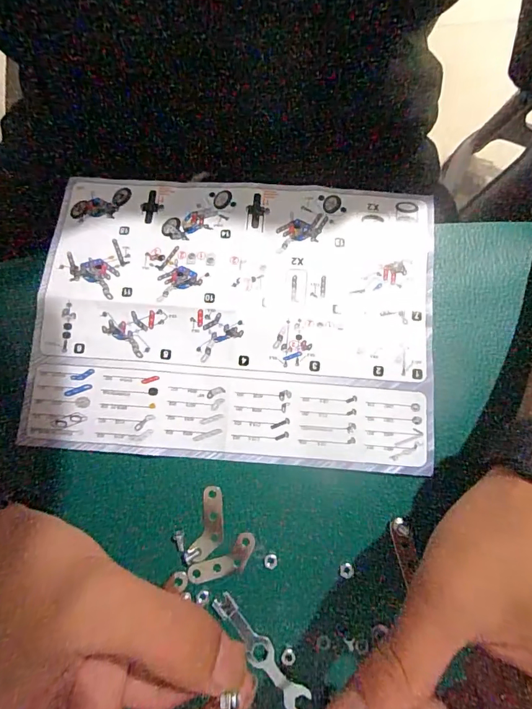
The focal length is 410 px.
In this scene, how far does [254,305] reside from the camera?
23.5 cm

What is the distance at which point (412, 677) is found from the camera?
13.9 centimetres

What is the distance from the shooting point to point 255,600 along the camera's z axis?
21.4 cm

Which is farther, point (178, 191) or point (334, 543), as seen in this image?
point (178, 191)

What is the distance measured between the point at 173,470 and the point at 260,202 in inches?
6.48

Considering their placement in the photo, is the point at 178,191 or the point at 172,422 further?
the point at 178,191

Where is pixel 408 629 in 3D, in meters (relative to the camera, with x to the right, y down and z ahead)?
(0.050, 0.097, 0.146)

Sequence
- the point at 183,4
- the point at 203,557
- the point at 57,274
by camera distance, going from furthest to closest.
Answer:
1. the point at 183,4
2. the point at 57,274
3. the point at 203,557

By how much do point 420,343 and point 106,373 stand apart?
17.8 cm

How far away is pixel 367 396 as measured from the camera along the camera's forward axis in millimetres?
232

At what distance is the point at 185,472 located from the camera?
0.225 meters

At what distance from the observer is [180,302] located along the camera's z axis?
0.777 ft

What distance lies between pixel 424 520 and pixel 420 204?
0.182 metres

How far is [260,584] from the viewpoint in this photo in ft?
0.706

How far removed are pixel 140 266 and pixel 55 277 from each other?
0.049 m

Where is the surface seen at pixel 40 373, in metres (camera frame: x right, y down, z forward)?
(-0.126, 0.011, 0.231)

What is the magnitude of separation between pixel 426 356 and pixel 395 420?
41 mm

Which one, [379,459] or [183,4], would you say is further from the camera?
[183,4]

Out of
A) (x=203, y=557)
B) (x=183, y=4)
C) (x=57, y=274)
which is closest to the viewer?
(x=203, y=557)

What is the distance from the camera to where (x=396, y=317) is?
241 mm

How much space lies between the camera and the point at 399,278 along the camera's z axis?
0.802 feet

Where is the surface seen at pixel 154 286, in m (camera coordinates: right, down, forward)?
(-0.064, -0.039, 0.238)

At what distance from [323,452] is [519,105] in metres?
0.958
